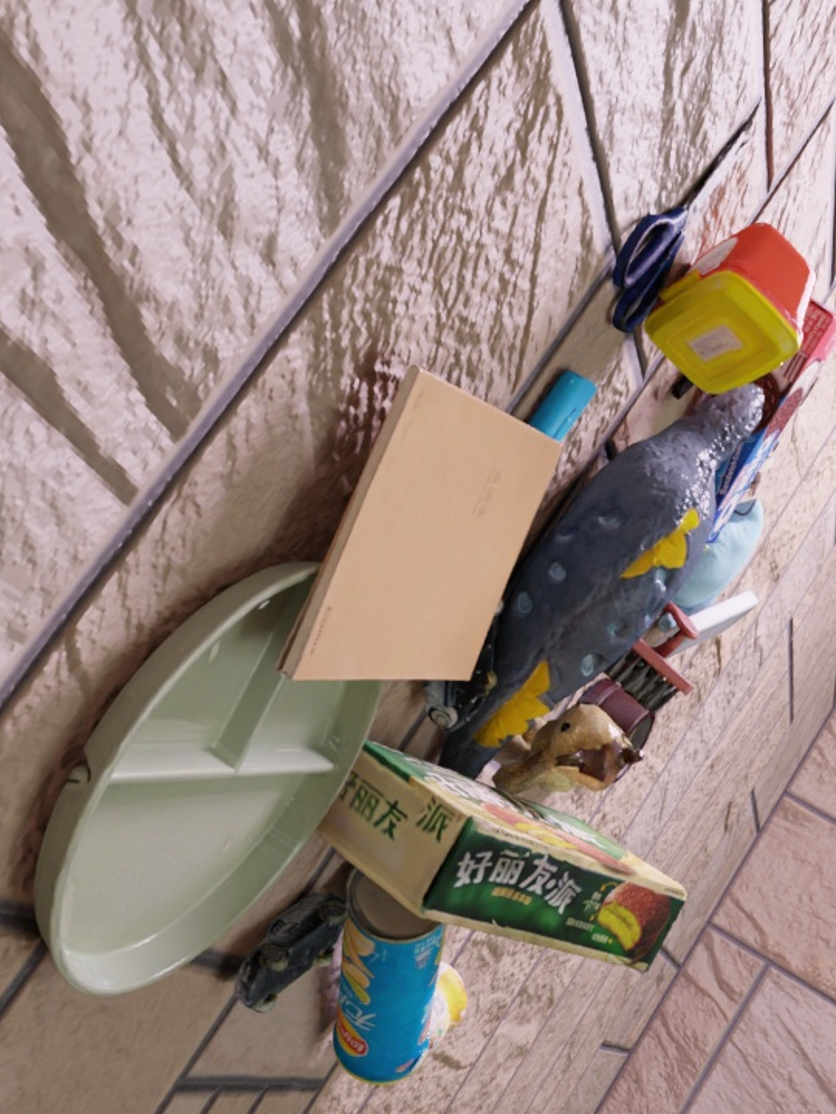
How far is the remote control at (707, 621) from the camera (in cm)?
131.4
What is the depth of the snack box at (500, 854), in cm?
86.9
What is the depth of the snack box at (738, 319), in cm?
90.2
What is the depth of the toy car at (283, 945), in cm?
84.7
